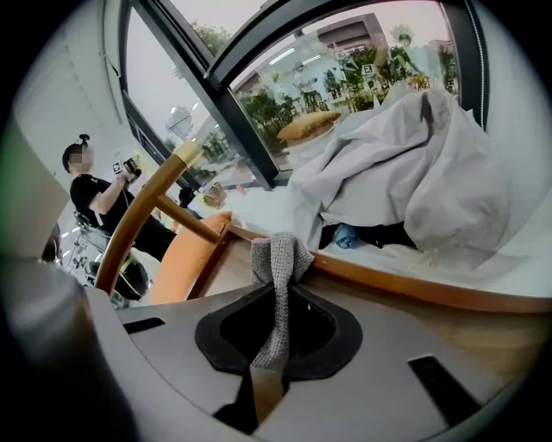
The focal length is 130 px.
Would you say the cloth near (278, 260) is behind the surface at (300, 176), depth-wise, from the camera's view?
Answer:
No.
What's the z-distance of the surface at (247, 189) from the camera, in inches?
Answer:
39.0 in or so.
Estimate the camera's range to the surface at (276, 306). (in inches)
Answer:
Looks like 3.7 in.
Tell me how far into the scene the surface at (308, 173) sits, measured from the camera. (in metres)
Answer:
It's 0.516 m away.
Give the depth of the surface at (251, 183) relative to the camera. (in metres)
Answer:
Its depth is about 0.935 m.
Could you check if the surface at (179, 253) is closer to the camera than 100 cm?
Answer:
Yes.
